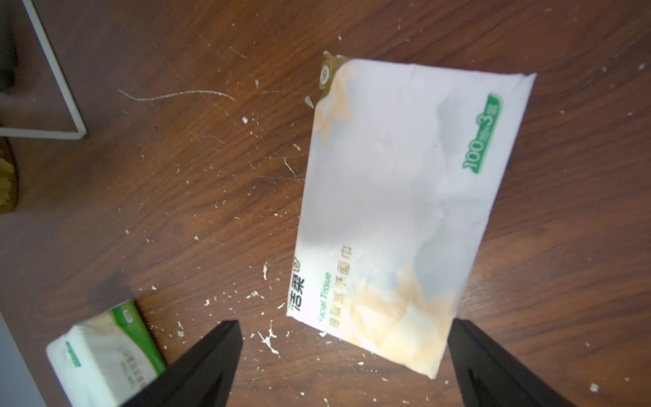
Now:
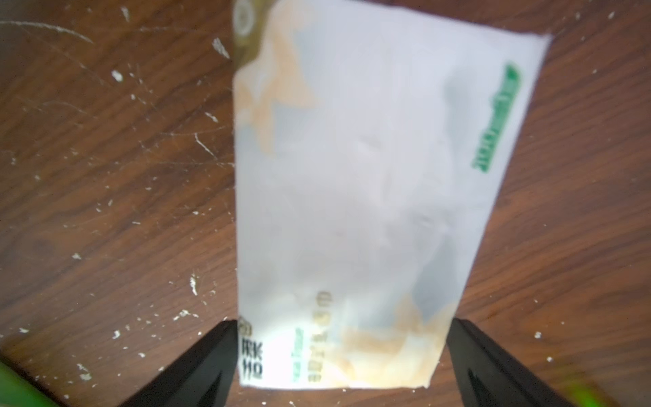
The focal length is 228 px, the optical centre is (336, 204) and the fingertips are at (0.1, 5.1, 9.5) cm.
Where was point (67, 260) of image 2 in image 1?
[190, 240]
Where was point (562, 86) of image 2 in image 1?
[595, 127]
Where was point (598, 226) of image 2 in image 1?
out of view
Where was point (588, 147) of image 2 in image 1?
[635, 183]
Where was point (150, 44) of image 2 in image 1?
[267, 101]
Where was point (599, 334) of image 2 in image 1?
out of view
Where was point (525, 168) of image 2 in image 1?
[561, 199]
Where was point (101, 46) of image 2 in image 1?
[239, 102]
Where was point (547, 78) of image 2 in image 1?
[578, 120]
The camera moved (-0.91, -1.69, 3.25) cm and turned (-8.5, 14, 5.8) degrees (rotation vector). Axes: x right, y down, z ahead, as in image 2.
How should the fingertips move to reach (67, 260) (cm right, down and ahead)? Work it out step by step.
Same point in image 1: (190, 240)
Lens distortion: small
With the camera's turn undone = (190, 240) rotated by (8.5, -14, -5.8) degrees = (103, 230)
Parallax in x = 103 − 67 = 36 px
Pixels from centre = 103 − 336 = -233 px
Depth = (focal length × move right − pixels from centre × move ahead) ÷ parallax = (228 × (-0.91) − (-233) × 3.25) ÷ 36 = (-207.48 − (-757.25)) ÷ 36 = 549.77 ÷ 36 = 15.3 cm
Right of the camera ≈ -18.1 cm
Down from the camera ≈ 3.5 cm
Offset = (right, down, depth) − fingertips = (-18.1, 3.5, 15.3) − (0.1, 5.1, 9.5) = (-18.2, -1.6, 5.8) cm
Is that point where the fingertips would close? no
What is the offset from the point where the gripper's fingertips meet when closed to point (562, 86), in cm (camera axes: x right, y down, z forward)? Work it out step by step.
Same point in image 1: (595, 127)
Lens distortion: small
With the camera's turn undone = (595, 127) rotated by (8.5, -14, -5.8) degrees = (496, 87)
Parallax in x = 496 − 562 = -66 px
Pixels from centre = 496 − 336 = 160 px
Depth = (focal length × move right − pixels from centre × move ahead) ÷ parallax = (228 × (-0.91) − 160 × 3.25) ÷ (-66) = (-207.48 − 520) ÷ (-66) = -727.48 ÷ (-66) = 11.0 cm
Right of the camera ≈ 10.9 cm
Down from the camera ≈ -5.3 cm
Offset = (right, down, depth) − fingertips = (10.9, -5.3, 11.0) − (0.1, 5.1, 9.5) = (10.8, -10.4, 1.5) cm
Is that point where the fingertips would close? no
